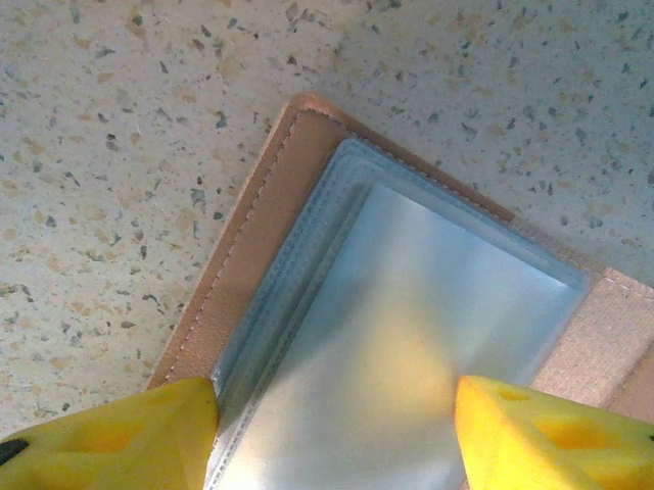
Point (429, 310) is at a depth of 4 inches.
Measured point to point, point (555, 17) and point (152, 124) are 4 inches apart.
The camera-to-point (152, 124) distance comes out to 3 inches.
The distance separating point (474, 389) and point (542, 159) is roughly 2 inches.
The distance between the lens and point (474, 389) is 3 inches.
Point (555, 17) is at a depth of 4 inches.
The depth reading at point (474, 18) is 4 inches.
